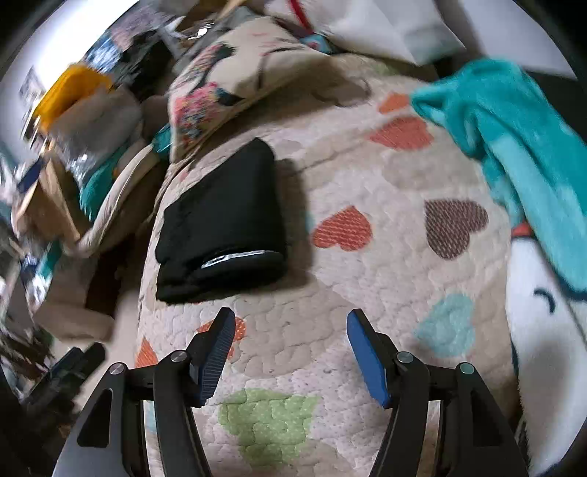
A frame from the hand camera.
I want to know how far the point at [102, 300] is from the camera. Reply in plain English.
33.7in or so.

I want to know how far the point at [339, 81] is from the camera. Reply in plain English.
14.6in or so.

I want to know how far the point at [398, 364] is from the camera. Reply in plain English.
2.7in or so.

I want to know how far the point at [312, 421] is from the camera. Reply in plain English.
5.5in or so.

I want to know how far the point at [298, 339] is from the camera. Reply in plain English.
7.4in or so.

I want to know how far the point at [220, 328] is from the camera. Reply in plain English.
3.9in or so.

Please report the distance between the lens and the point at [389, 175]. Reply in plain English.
I'd say 9.3in.

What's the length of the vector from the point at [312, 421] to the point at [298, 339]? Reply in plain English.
My estimate is 2.9in.

